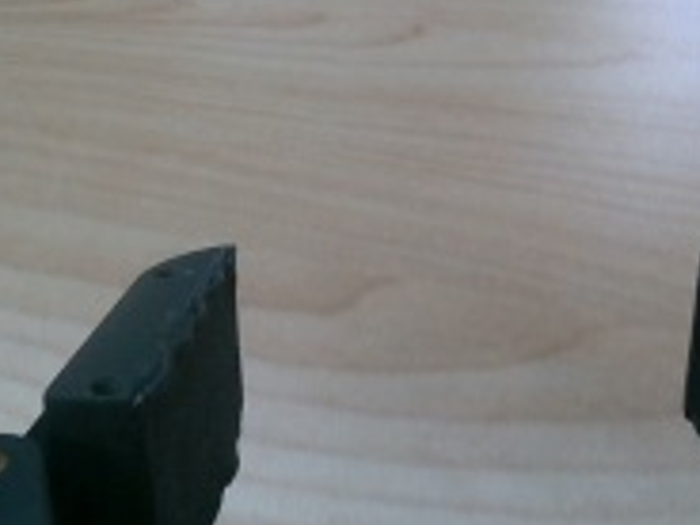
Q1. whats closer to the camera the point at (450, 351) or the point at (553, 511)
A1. It's the point at (553, 511).

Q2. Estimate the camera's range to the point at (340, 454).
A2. That's 17.7 centimetres.

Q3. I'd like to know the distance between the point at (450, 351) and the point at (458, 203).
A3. Roughly 4.5 centimetres in a straight line.

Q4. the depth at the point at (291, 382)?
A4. It's roughly 18.9 centimetres from the lens.

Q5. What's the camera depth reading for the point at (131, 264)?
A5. 21.6 centimetres, roughly.

